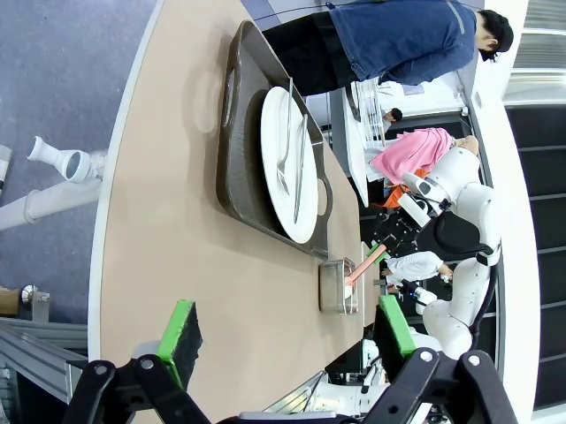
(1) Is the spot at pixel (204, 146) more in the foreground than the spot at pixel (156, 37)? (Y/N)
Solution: N
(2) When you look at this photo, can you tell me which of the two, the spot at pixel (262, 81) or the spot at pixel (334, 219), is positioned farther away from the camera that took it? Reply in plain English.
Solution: Looking at the spot at pixel (262, 81) and the spot at pixel (334, 219), the one further back is the spot at pixel (334, 219).
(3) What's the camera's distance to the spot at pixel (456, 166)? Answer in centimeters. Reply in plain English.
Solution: The spot at pixel (456, 166) lies at roughly 67.7 cm from the camera.
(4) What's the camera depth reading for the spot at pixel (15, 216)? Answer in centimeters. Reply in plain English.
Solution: Measured from the camera, the spot at pixel (15, 216) is 60.7 cm away.
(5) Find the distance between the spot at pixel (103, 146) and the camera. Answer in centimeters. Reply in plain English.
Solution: From where the picture was taken, the spot at pixel (103, 146) is about 114.7 cm away.
